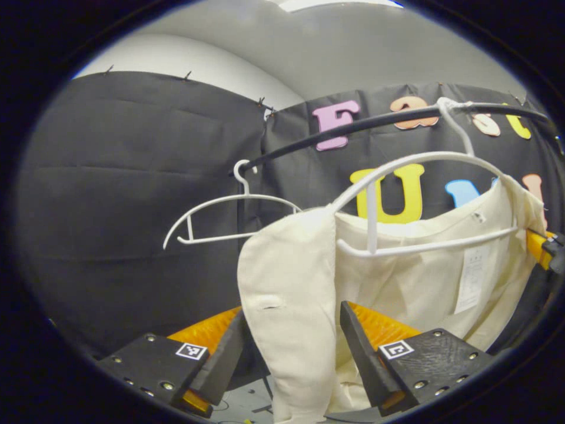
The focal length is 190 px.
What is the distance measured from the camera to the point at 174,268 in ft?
2.093

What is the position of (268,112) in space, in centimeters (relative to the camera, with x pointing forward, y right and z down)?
(111.3, -10.6, -76.4)

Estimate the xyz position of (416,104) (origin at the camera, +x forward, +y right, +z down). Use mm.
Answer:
(536, 579, -547)

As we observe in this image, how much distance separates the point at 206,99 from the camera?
78.5 cm

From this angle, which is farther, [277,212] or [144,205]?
[277,212]

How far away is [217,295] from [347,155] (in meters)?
0.890

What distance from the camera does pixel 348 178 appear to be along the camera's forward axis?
708mm

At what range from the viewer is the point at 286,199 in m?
0.846

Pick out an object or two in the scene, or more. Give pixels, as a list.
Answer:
- black rail [365,122]
- cream garment [293,277]
- white hanger [416,160]

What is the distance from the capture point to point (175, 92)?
2.155 ft

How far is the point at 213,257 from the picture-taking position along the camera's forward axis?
75.9cm

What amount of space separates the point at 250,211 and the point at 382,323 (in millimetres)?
845

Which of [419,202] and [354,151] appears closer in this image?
[419,202]

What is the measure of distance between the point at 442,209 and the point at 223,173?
0.927 meters

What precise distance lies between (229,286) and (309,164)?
2.397 feet

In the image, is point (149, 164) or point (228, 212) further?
point (228, 212)

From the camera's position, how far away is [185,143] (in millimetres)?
712

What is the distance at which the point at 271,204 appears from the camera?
0.888m
